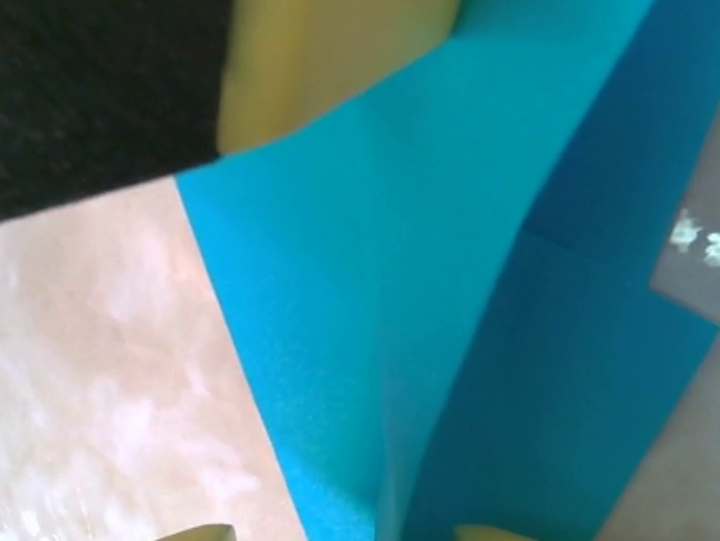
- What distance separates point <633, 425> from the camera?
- Around 8 cm.
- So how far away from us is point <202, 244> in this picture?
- Point <202, 244> sits about 13 cm away.
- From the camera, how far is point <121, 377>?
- It's 14 cm away.
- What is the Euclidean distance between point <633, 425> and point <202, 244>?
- Approximately 8 cm.
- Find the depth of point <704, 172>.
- Maybe 8 cm.
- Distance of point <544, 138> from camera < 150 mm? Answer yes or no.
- Yes.
